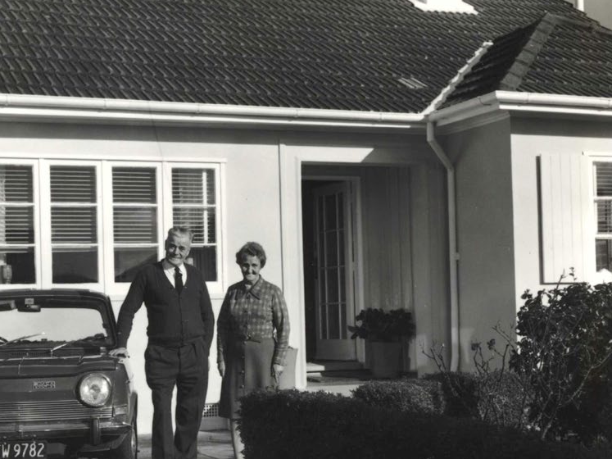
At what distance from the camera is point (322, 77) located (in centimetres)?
1325

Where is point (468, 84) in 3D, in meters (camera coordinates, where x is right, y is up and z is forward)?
(2.01, 1.81, 13.25)

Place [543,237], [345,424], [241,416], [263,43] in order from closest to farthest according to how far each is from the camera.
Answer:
1. [345,424]
2. [241,416]
3. [543,237]
4. [263,43]

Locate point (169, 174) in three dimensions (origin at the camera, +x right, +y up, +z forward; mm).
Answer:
(-1539, 614, 11737)

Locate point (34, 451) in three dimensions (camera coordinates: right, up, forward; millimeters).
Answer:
(-2009, -1639, 7602)

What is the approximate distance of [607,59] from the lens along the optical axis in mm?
13107

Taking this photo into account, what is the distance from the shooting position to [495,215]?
39.9ft

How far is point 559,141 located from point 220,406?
5.66 meters

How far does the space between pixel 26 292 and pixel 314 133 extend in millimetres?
4973

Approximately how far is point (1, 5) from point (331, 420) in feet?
31.2

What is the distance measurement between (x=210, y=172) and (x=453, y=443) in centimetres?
756

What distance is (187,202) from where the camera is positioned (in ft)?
39.1

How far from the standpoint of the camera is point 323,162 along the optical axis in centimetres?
1262

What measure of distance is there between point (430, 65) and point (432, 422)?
9757 millimetres

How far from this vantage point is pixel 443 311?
13.1 m

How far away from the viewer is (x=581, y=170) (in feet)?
39.6

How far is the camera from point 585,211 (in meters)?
12.1

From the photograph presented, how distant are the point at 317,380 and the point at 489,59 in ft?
15.4

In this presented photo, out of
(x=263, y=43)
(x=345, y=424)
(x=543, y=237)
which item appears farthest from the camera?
(x=263, y=43)

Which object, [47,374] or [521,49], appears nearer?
[47,374]

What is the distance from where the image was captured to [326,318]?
15139 millimetres

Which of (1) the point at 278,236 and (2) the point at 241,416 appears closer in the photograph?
(2) the point at 241,416
